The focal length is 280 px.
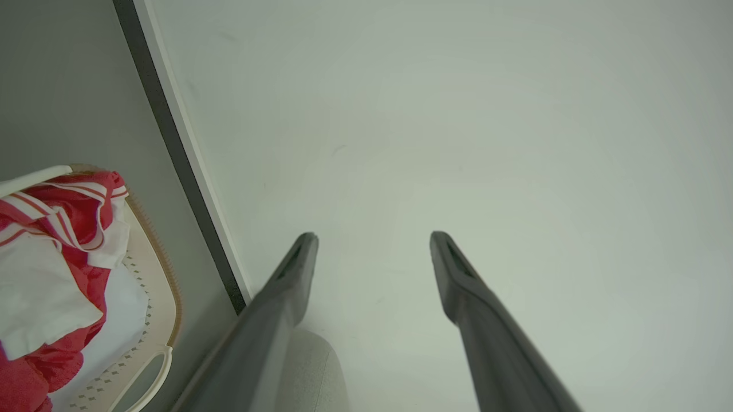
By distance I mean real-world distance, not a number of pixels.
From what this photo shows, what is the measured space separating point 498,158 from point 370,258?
35.9 centimetres

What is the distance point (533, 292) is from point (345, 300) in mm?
482

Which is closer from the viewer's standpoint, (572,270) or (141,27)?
(141,27)

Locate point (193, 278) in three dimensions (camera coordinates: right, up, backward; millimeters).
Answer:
(-417, -146, -667)

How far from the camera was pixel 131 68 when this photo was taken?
497 mm

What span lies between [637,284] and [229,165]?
97.8cm

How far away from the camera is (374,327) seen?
81.5 centimetres

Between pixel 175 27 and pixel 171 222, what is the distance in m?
0.378

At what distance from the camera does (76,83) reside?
15.95 inches

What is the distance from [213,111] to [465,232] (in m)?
0.578

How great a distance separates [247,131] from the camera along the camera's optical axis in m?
0.556

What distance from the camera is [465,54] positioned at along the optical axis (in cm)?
45.4

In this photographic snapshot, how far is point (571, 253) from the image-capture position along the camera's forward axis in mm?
623

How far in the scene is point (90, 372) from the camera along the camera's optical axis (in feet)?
1.166

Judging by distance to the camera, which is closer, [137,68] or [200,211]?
[137,68]

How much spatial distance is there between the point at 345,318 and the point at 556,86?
2.391 feet

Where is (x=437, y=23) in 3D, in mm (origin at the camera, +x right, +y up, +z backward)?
(112, 311, -436)

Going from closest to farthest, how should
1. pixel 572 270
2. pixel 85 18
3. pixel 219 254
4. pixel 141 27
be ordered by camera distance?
pixel 85 18, pixel 141 27, pixel 572 270, pixel 219 254

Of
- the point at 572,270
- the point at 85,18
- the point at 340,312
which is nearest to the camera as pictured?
the point at 85,18

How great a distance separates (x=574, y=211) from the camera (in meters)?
0.570

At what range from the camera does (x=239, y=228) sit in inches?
26.86

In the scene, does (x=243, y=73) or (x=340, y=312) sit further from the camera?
(x=340, y=312)

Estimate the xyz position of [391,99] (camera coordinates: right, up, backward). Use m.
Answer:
(0.044, 0.215, -0.500)
